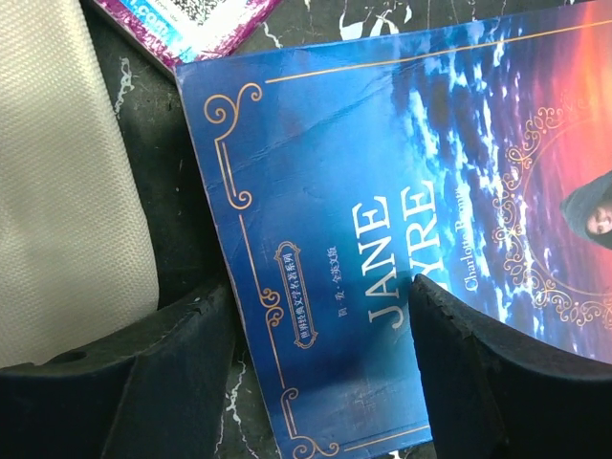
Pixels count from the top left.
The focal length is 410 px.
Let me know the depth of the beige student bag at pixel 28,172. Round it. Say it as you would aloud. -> Four inches
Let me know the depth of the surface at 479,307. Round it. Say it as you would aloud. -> Six inches
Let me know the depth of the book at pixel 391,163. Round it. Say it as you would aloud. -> Five inches
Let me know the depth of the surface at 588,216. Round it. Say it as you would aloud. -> Six inches
